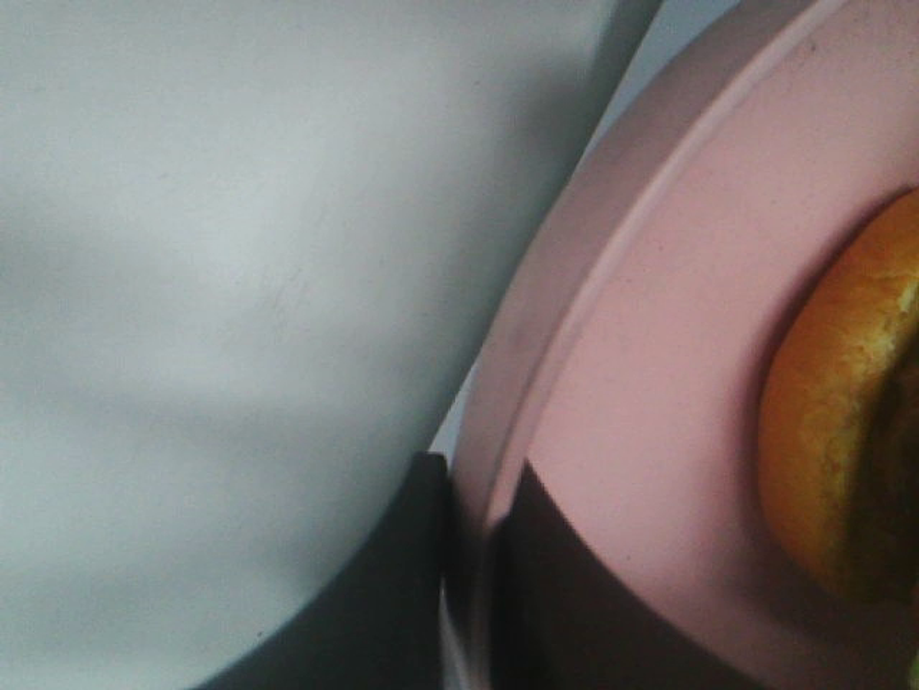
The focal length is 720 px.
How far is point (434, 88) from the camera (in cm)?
19.2
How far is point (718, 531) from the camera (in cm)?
14.2
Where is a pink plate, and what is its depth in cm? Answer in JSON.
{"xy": [646, 331], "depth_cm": 11.9}
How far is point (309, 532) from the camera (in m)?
0.212
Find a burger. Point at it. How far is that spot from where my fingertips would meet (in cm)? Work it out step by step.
Where the fingertips would meet: at (460, 505), depth ≈ 12.0 cm
Burger: at (842, 416), depth ≈ 12.7 cm
Ahead = object depth - fingertip depth = 12.7 - 12.0 = 0.7 cm
Right of the fingertips ≈ 6.7 cm
Down from the fingertips ≈ -1.4 cm
Straight-line distance = √(ahead² + right² + down²) = √(0.7² + 6.7² + (-1.4)²) = 6.9 cm
